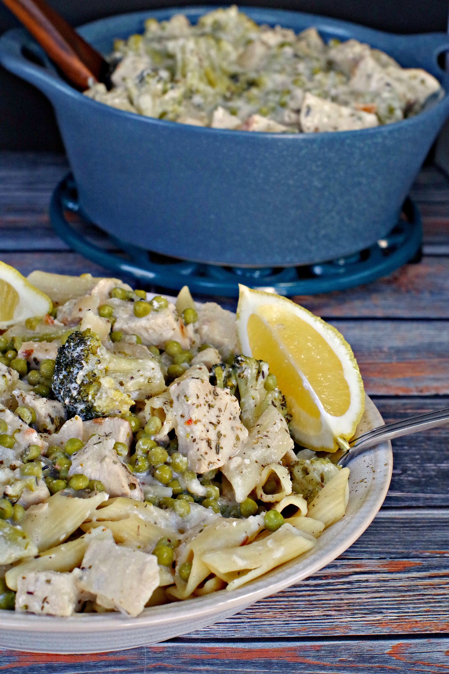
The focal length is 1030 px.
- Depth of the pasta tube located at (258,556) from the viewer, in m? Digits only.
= 0.347
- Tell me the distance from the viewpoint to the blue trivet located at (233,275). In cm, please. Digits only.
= 59.4
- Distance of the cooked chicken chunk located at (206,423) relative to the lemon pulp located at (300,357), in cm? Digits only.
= 5.6
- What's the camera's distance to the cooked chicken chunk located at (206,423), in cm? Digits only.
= 38.4
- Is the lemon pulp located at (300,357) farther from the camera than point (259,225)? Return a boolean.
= False
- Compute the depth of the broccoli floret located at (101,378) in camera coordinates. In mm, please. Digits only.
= 384
